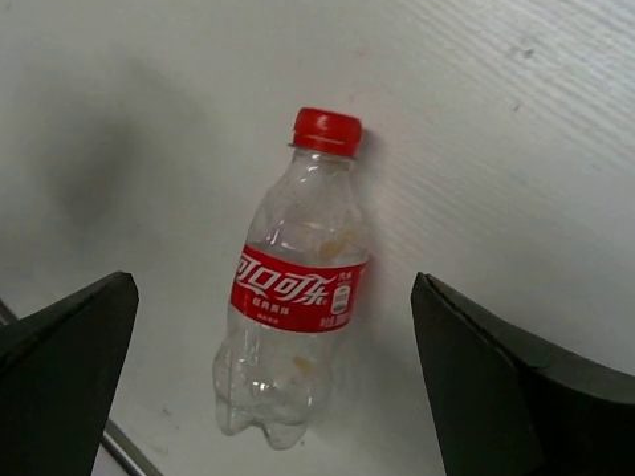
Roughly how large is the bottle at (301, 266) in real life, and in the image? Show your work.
Real span ~ 14.8 cm
Opposite edges: (257, 425), (343, 116)
Span in the image = sqrt((343 - 257)**2 + (425 - 116)**2) = 321 px
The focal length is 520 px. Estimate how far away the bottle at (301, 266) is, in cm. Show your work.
Depth = focal length * real span / span in the image = 520 * 14.8 / 321 = 24.0 cm
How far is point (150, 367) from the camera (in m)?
0.344
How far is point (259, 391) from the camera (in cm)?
23.7
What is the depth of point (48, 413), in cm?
9.7
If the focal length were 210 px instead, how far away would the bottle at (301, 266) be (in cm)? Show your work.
Depth = focal length * real span / span in the image = 210 * 14.8 / 321 = 9.7 cm
